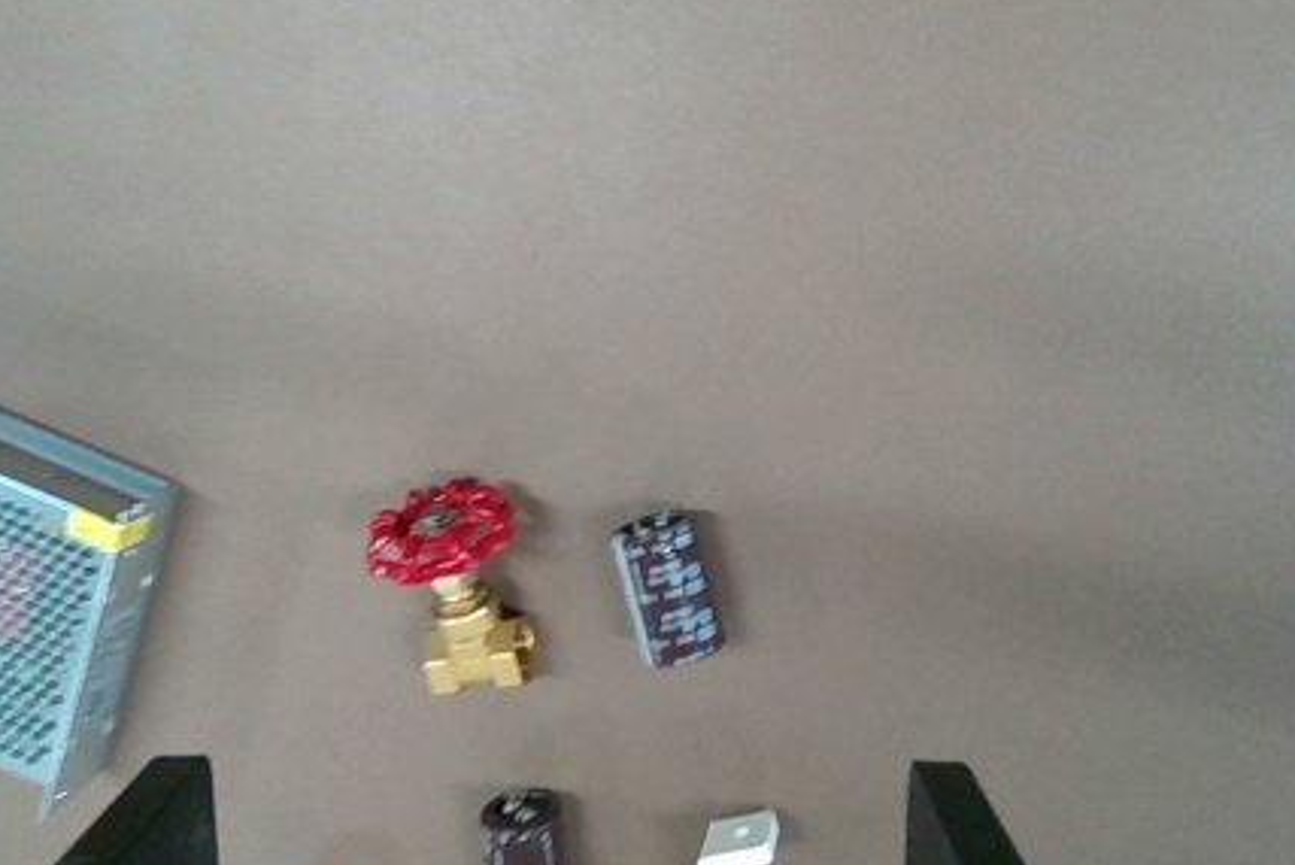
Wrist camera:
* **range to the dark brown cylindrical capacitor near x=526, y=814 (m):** 0.43
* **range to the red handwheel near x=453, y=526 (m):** 0.39
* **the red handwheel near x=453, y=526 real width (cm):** 5
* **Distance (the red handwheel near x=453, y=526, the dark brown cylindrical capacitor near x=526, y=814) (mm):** 116
